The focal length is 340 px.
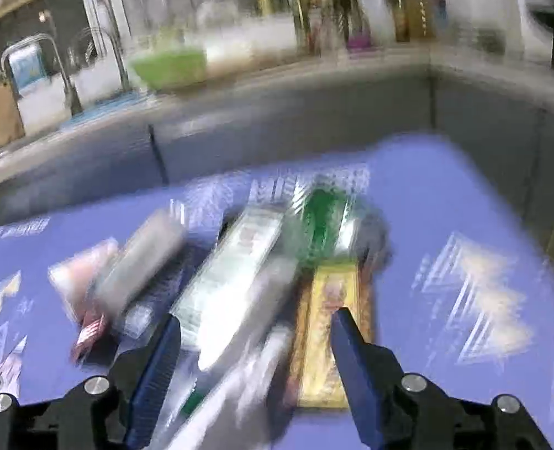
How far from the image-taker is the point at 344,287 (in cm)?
27.6

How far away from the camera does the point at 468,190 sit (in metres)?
0.391

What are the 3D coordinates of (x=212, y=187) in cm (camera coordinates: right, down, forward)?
(-10.4, -6.1, 53.6)

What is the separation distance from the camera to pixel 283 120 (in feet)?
2.524

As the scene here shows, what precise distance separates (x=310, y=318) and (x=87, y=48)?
4.125 feet

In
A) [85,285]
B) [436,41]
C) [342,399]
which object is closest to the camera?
[342,399]

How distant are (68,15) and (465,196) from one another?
1.365 m

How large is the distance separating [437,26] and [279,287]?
3.432ft

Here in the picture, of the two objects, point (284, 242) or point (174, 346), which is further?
point (284, 242)

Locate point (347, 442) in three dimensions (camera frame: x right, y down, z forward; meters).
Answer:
(0.050, 0.145, 0.189)

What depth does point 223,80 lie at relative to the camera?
691 millimetres

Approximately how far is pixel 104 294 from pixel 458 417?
0.814ft

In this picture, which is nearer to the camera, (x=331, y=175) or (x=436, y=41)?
(x=331, y=175)

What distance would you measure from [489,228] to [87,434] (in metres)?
0.395

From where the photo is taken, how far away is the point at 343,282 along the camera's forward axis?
0.279 m

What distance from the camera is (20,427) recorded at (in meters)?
0.054

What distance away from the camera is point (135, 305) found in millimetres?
253

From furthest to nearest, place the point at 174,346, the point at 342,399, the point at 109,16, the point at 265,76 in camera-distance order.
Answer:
the point at 109,16, the point at 265,76, the point at 342,399, the point at 174,346

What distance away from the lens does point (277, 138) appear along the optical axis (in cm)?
79.0

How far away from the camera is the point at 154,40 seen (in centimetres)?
103.8

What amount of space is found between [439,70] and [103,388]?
0.946m

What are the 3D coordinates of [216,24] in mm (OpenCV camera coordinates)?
(-204, -732, 1057)

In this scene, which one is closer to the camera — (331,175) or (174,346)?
(174,346)
